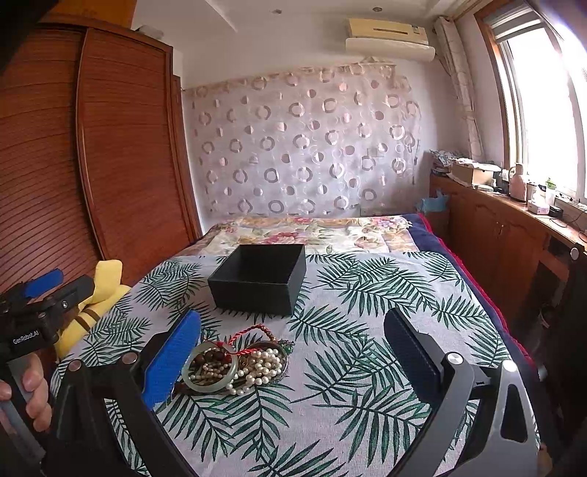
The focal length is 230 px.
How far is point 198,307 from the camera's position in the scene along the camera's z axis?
0.353m

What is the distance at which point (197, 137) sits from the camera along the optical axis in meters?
2.046

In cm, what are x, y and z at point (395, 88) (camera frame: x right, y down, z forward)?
(97.5, -151.1, 158.1)

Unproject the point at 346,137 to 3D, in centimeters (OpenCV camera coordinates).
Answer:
(50.4, -103.1, 188.6)

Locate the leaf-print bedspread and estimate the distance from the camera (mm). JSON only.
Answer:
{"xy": [367, 330], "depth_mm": 272}

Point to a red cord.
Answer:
(245, 335)

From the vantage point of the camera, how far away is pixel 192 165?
217.9 centimetres

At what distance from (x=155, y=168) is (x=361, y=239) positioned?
1.245m

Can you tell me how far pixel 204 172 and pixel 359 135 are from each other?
1.628m

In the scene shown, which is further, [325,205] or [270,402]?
[325,205]

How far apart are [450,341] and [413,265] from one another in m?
0.196

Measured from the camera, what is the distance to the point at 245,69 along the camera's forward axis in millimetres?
1714

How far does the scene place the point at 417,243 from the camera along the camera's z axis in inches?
42.37

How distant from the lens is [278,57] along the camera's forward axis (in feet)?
5.332

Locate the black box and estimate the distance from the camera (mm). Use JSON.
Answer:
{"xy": [258, 290], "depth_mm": 305}

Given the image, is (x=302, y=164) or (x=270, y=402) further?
(x=302, y=164)

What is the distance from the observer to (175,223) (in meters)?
1.285

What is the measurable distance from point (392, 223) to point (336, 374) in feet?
4.294

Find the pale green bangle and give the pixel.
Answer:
[209,370]

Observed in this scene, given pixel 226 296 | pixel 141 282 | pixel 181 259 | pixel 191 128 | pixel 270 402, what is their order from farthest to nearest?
pixel 191 128
pixel 181 259
pixel 141 282
pixel 226 296
pixel 270 402

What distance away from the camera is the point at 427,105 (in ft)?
5.216
